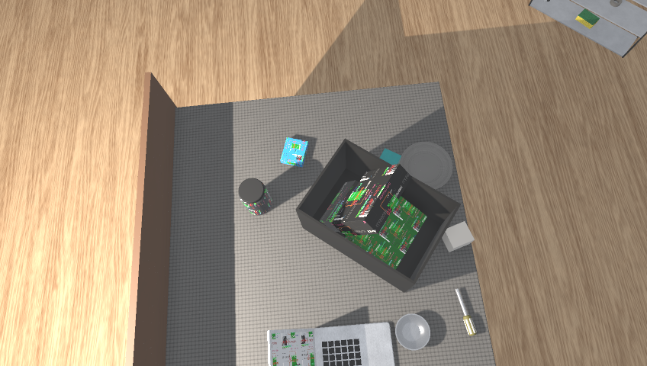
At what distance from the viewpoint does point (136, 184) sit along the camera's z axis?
8.029 ft

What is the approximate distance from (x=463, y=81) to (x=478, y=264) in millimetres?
1076

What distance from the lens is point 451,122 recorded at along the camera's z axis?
8.126 ft

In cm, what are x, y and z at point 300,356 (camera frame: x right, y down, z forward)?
(-6.5, 48.8, 121.9)

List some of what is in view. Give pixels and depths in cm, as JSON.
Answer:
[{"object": "screwdriver", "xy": [467, 317], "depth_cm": 128.6}, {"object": "box", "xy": [372, 201], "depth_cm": 117.2}, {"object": "bowl", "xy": [413, 332], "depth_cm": 129.8}]

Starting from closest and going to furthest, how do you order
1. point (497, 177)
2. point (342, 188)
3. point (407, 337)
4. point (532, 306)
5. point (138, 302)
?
1. point (138, 302)
2. point (407, 337)
3. point (342, 188)
4. point (532, 306)
5. point (497, 177)

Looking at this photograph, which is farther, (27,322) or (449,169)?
(27,322)

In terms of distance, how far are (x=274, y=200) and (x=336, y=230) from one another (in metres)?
0.245

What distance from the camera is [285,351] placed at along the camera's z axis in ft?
3.846

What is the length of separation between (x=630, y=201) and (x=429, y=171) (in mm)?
1493

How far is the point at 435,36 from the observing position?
267.7cm

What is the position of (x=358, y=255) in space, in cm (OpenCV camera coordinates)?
(10.3, 21.1, 125.4)

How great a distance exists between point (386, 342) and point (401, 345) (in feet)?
0.157

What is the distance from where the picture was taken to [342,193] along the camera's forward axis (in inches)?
54.57

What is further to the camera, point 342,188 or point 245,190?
point 342,188

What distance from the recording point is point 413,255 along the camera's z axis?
1.376 m

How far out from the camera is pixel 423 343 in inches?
49.89

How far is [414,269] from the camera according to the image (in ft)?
4.463
